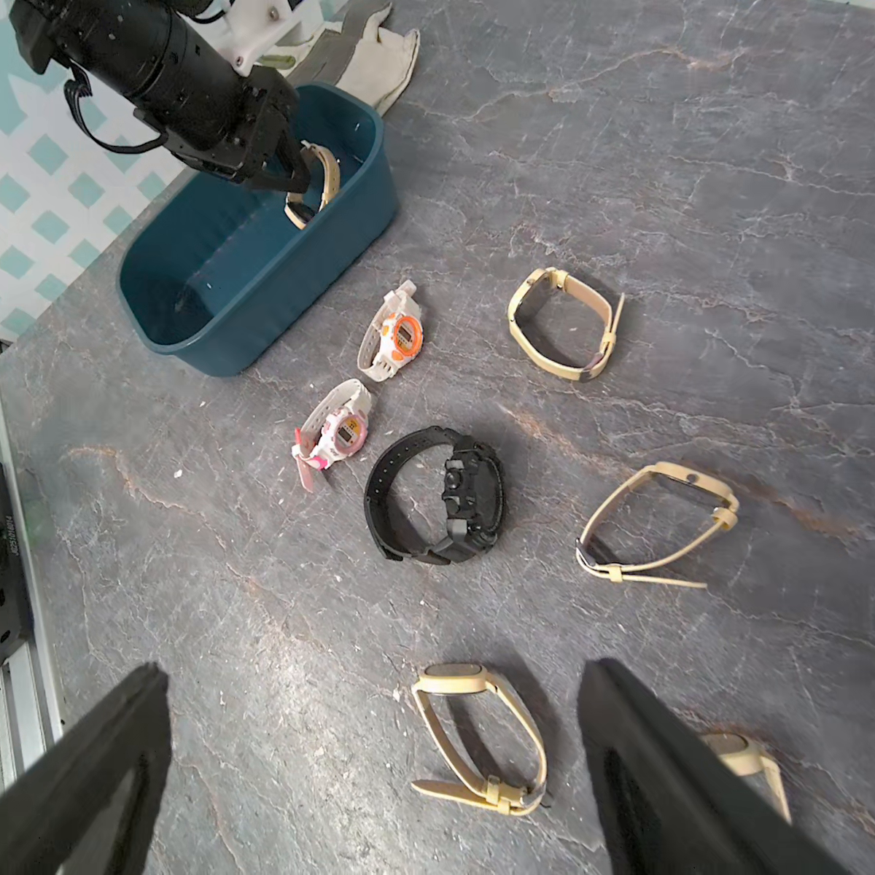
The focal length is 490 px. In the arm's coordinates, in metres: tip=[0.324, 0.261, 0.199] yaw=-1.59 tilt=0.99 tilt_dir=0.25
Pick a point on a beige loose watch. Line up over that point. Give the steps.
Beige loose watch: pixel (477, 742)
Spot straight below the gripper: (504, 700)
Gap right in the image ≈ -0.018 m
Gap up in the image ≈ -0.017 m
Image right, in the arm's axes = (cos(yaw), sin(yaw)) = (cos(-1.59), sin(-1.59)) = (-0.019, -1.000)
Image up, in the arm's axes = (-sin(yaw), cos(yaw)) = (1.000, -0.019)
Move = gap right * image right + gap up * image up = -0.018 * (-0.019, -1.000) + (-0.017) * (1.000, -0.019) = (-0.017, 0.018) m
New position = tip + move = (0.324, 0.261) + (-0.017, 0.018) = (0.307, 0.279) m
Distance to move = sqrt((-0.017)^2 + 0.018^2) = 0.025 m
Already lined up (within 0.02 m)? 0.025 >= 0.02, so no
